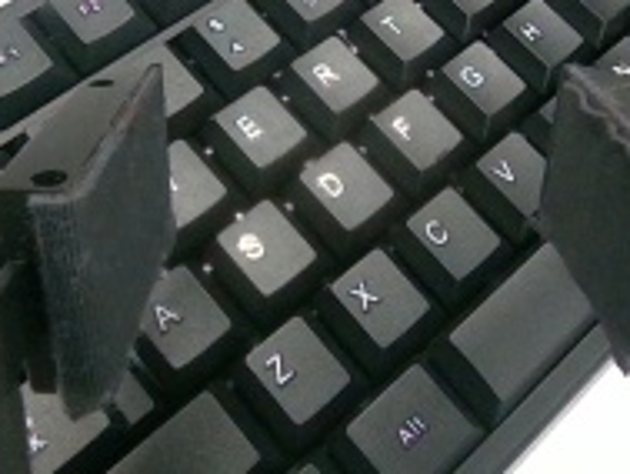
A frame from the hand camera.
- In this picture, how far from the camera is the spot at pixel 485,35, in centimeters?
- 15.3 cm
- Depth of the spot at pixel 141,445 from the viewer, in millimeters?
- 114 mm
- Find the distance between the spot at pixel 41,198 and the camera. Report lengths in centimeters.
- 7.5 cm
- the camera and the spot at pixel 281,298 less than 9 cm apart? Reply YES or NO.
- NO
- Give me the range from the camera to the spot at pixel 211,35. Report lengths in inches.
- 5.5 in
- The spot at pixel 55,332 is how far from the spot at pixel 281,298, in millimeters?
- 51 mm
